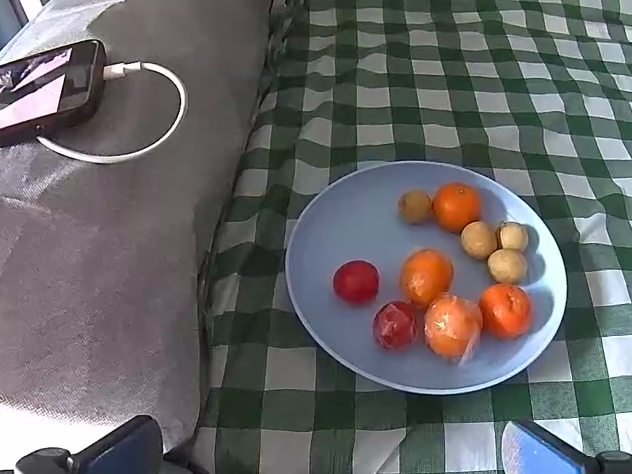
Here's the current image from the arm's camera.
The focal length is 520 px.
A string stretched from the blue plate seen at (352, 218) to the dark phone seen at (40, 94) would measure 0.236 metres.
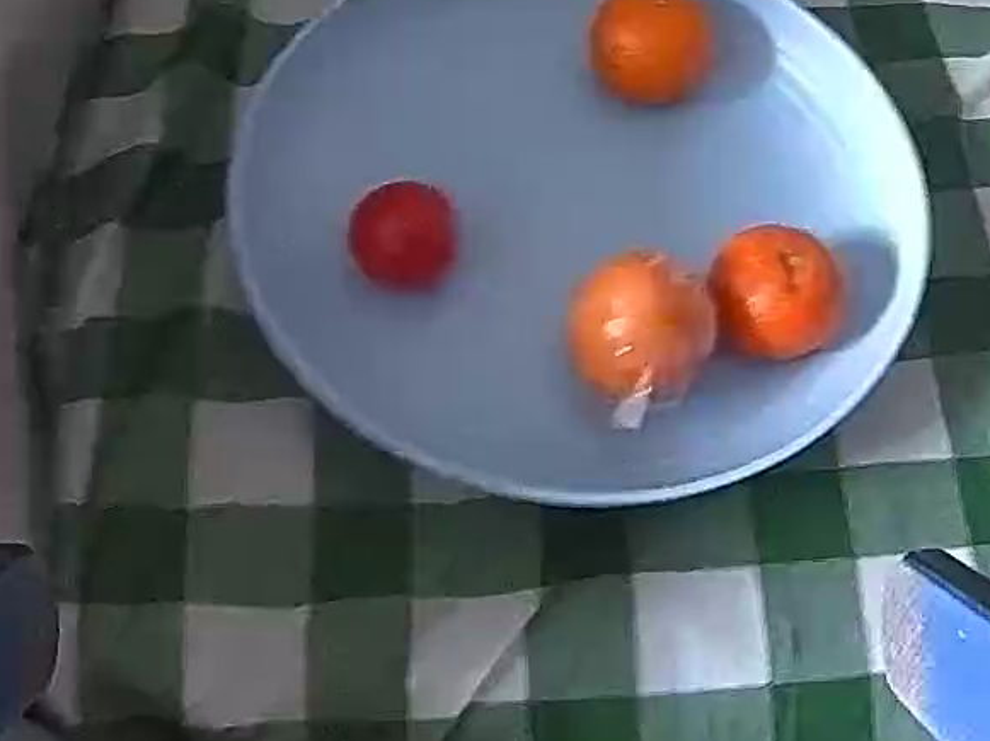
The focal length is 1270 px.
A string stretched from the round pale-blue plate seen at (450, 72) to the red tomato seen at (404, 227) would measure 0.070 metres.
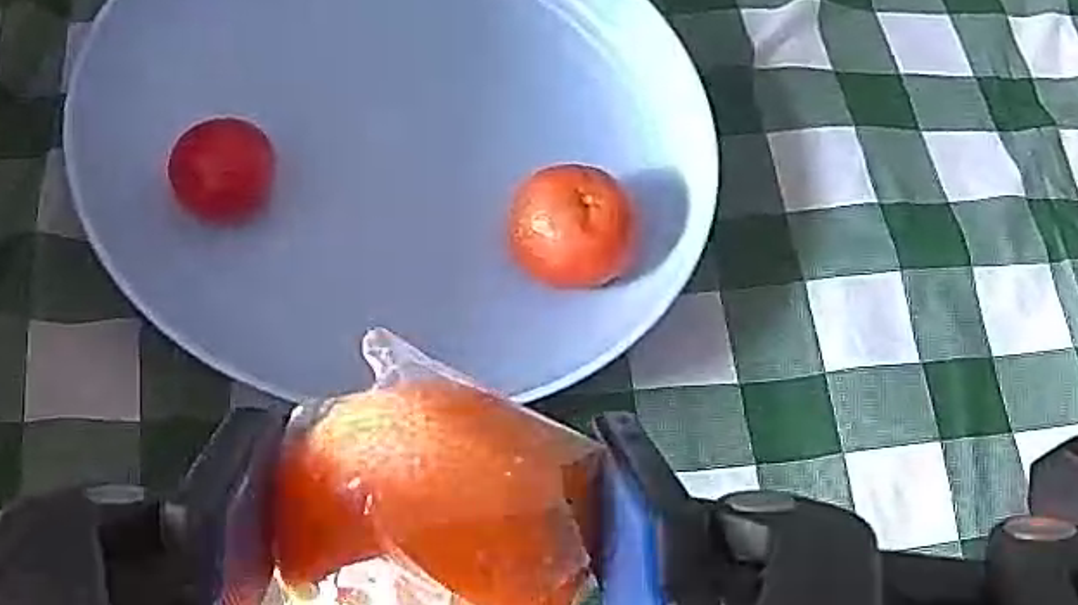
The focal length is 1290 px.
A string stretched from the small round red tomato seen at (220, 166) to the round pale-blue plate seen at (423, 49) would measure 0.088 metres.
